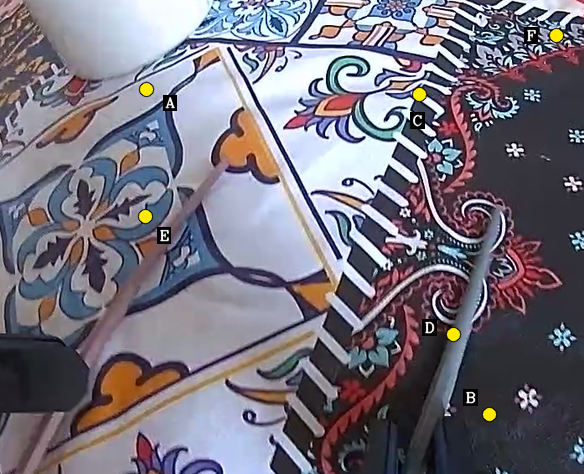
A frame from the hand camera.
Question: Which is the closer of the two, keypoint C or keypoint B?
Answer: Keypoint B, I think.

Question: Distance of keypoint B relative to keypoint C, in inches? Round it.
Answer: Just about 4 inches.

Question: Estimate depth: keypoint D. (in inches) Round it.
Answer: 5 inches or so.

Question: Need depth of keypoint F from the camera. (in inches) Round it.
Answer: 7 inches from the camera.

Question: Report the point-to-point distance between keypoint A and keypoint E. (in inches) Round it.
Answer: Estimated: 3 inches.

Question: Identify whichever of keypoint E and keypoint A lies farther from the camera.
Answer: It's keypoint A.

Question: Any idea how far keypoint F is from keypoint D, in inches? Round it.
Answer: Roughly 6 inches in a straight line.

